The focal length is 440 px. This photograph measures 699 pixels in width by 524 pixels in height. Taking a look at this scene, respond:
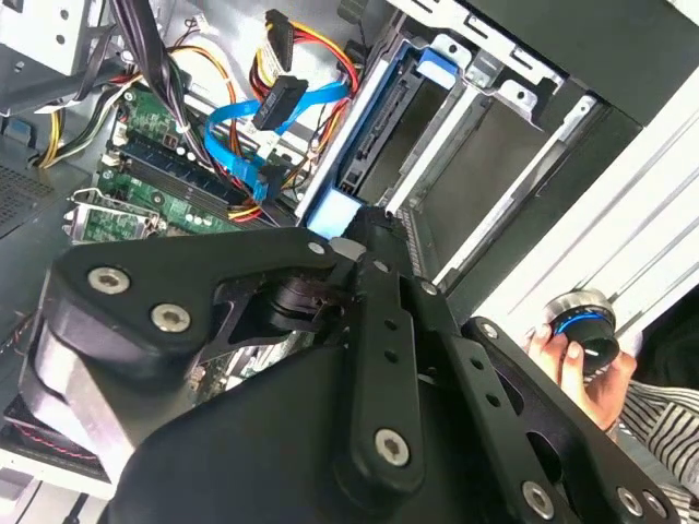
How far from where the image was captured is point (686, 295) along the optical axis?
2.136 feet

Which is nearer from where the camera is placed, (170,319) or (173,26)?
(170,319)

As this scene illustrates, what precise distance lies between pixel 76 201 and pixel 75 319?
0.335 meters

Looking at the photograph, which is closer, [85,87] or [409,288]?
[409,288]

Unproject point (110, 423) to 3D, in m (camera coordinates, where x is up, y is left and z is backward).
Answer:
(-0.024, 0.035, -0.063)

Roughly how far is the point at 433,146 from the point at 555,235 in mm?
253

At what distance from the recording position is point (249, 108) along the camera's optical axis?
23.5cm

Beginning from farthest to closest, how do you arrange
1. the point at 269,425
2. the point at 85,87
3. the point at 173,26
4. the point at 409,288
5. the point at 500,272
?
the point at 173,26 → the point at 85,87 → the point at 500,272 → the point at 409,288 → the point at 269,425

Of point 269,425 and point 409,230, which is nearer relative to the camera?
point 269,425

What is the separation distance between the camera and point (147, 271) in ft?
0.250

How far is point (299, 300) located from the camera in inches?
4.35

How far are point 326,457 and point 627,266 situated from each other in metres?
0.445

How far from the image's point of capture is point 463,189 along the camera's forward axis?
297 millimetres

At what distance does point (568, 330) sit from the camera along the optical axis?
413 millimetres

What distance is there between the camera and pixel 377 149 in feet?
0.670

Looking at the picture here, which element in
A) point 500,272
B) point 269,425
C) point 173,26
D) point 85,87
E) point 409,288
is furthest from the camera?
point 173,26

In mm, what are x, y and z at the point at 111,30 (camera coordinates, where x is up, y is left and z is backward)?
(127, 130, -236)

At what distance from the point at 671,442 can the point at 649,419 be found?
4.5 cm

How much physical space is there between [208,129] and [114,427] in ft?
0.564

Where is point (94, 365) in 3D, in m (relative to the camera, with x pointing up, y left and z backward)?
(-0.016, 0.039, -0.066)

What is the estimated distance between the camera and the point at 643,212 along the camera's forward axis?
384 mm

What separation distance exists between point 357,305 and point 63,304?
0.186 feet

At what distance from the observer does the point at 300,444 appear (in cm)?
6.5
